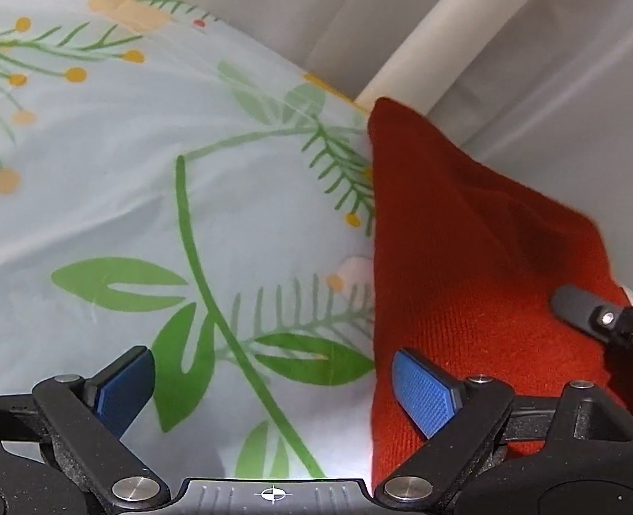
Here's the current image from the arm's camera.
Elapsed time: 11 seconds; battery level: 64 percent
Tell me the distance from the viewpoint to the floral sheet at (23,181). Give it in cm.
approximately 17.7 cm
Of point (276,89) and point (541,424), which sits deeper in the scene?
point (276,89)
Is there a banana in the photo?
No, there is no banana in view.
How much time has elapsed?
11 seconds
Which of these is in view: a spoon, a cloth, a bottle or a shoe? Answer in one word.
Cloth
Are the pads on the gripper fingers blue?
Yes, the pads on the gripper fingers are blue.
